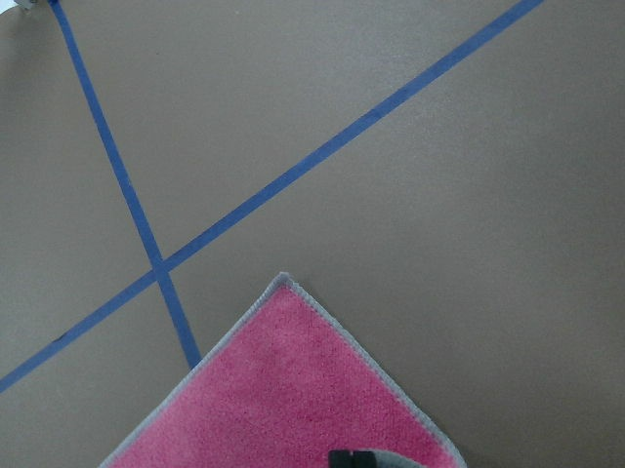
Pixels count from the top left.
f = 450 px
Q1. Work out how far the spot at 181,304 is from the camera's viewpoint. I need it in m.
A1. 0.305

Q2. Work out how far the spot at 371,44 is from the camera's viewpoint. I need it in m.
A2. 0.316

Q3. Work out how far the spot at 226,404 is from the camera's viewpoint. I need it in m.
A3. 0.267

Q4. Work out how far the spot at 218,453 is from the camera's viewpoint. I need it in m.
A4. 0.260

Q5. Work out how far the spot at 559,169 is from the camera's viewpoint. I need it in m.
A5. 0.245

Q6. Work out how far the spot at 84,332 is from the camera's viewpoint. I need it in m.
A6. 0.328

